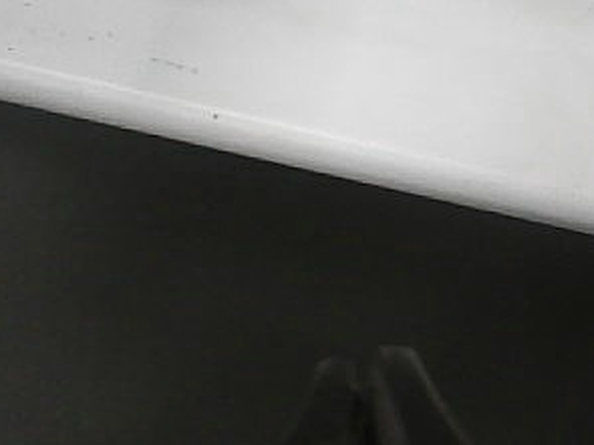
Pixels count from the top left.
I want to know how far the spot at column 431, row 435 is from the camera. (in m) 0.092
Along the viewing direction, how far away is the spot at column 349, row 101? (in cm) 40.5
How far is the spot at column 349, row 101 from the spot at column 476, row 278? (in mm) 771
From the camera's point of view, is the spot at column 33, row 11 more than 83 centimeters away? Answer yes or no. no
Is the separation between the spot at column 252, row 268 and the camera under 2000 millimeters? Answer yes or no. yes
